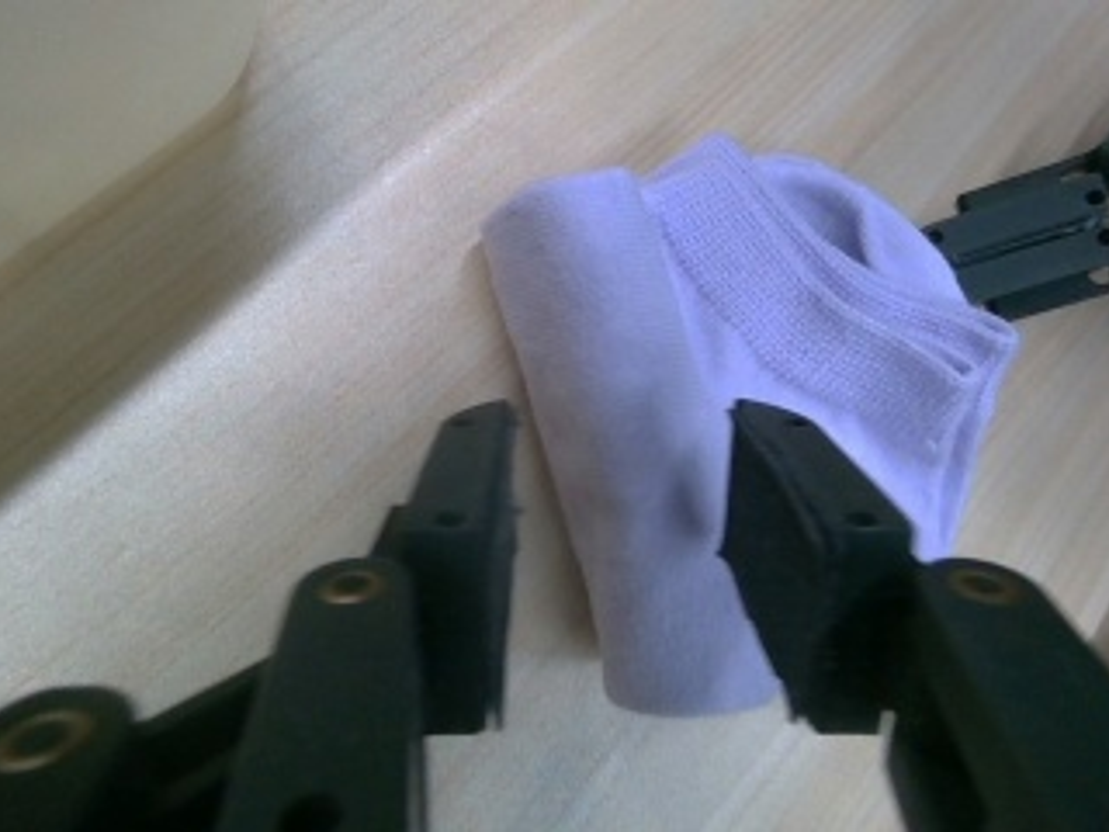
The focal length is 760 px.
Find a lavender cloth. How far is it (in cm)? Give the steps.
Pixel: (722, 282)
Edge pixels: (553, 471), (1014, 341)
Size in pixels = sqrt((1014 - 553)^2 + (471 - 341)^2) = 479 px
Real size ≈ 8.5 cm
Distance = focal length * real size / size in pixels = 760 * 8.5 / 479 = 13.5 cm
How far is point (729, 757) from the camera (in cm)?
14.5
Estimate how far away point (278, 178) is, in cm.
12.3
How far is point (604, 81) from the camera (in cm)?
14.8
